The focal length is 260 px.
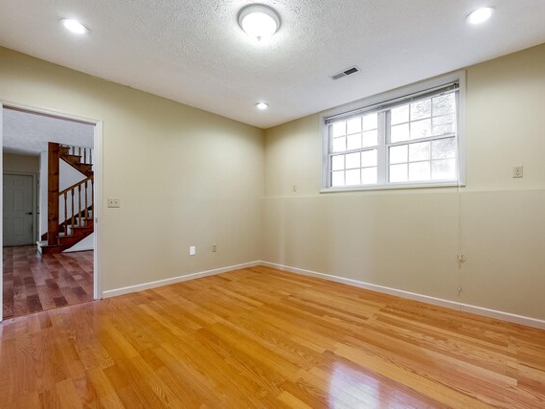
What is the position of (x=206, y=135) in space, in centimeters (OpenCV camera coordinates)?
(-103, -108, 409)

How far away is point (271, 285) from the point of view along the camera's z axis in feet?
11.6

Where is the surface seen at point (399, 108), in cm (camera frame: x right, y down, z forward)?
(164, -123, 320)

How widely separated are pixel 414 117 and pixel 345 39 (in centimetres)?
143

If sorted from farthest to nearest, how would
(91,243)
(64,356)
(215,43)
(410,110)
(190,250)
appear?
1. (91,243)
2. (190,250)
3. (410,110)
4. (215,43)
5. (64,356)

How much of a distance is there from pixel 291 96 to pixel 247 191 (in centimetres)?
186

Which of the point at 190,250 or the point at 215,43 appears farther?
the point at 190,250

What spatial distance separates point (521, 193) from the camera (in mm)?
2245

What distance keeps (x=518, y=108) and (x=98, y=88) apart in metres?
4.44

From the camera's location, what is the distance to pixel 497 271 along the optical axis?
2.38m

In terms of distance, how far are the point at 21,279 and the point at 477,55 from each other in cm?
648

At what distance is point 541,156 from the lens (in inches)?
86.2

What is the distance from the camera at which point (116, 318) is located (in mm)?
2549

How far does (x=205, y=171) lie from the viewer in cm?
408

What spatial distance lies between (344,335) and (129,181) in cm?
301

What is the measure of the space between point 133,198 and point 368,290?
3.23 meters

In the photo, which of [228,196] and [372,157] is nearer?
[372,157]

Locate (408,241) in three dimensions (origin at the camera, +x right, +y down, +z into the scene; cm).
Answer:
(163, 45, 298)

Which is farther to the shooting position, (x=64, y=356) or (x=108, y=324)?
(x=108, y=324)

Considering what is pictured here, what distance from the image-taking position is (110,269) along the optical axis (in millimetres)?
3140

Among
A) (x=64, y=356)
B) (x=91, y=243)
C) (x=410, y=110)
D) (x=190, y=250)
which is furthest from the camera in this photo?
(x=91, y=243)

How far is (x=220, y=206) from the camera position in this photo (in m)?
4.27

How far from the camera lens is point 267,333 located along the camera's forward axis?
2184mm
